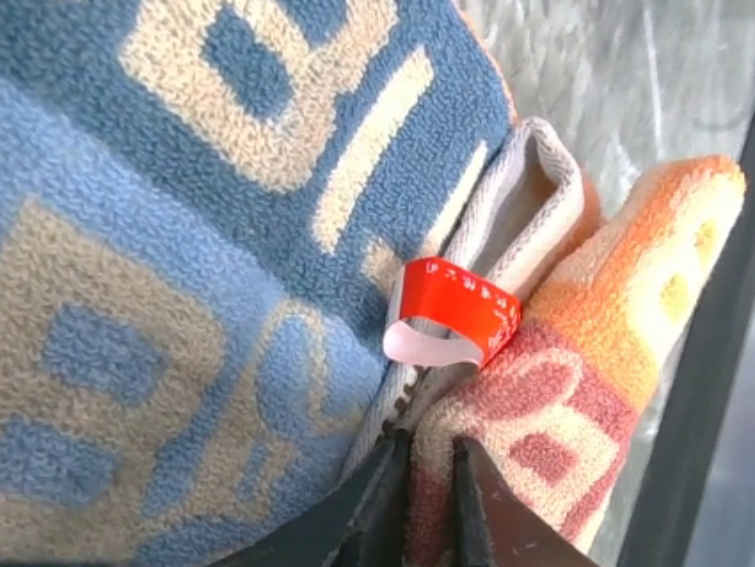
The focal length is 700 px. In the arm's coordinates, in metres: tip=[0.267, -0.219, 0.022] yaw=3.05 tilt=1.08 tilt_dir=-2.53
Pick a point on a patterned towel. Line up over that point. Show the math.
Patterned towel: at (178, 153)
Where the gripper would land: (386, 440)
Gap right in the image ~ -0.049 m
Gap up in the image ~ 0.060 m
Image right, in the arm's axes = (cos(yaw), sin(yaw)) = (cos(3.05), sin(3.05)) = (-0.996, 0.091)
Image up, in the arm's axes = (-sin(yaw), cos(yaw)) = (-0.091, -0.996)
Move = gap right * image right + gap up * image up = -0.049 * (-0.996, 0.091) + 0.060 * (-0.091, -0.996) = (0.043, -0.064) m
Target = tip + move = (0.267, -0.219) + (0.043, -0.064) = (0.310, -0.283) m
Distance to move = sqrt(0.043**2 + (-0.064)**2) = 0.077 m
Lined up already (within 0.02 m)? 0.077 >= 0.02, so no
